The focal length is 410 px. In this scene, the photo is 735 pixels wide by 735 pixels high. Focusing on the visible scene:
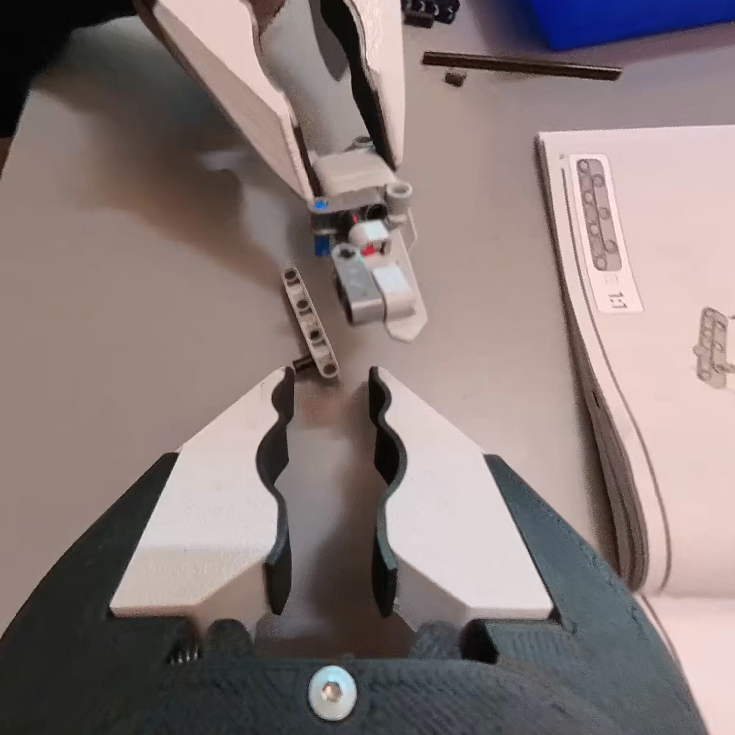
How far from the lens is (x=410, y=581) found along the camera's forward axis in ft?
0.217

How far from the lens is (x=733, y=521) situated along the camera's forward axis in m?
0.126

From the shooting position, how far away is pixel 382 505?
78mm

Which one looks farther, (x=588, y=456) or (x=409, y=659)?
(x=588, y=456)

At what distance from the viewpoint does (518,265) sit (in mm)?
185

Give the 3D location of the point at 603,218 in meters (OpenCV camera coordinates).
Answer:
(0.098, -0.061, 0.191)

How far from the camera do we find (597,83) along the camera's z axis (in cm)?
22.8

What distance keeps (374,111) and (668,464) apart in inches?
5.57

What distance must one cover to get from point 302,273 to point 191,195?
7.2 centimetres

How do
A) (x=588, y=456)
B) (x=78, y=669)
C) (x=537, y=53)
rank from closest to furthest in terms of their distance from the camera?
(x=78, y=669)
(x=588, y=456)
(x=537, y=53)

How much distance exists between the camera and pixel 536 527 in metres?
0.077

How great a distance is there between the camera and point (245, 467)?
3.36 inches

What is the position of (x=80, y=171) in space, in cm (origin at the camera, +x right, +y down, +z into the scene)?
(-14.6, -9.7, 20.5)

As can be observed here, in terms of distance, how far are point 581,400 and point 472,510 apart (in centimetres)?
10.2

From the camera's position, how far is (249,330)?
0.170 meters

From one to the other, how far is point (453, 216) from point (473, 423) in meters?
0.096

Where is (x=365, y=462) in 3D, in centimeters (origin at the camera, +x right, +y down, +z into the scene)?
(-0.2, 3.6, 14.9)

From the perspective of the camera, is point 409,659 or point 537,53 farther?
point 537,53

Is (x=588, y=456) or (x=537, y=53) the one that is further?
(x=537, y=53)

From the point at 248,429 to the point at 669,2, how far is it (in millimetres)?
281

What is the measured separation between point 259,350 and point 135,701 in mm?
134

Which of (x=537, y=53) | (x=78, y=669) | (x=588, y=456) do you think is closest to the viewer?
(x=78, y=669)

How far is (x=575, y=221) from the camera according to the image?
7.47 inches
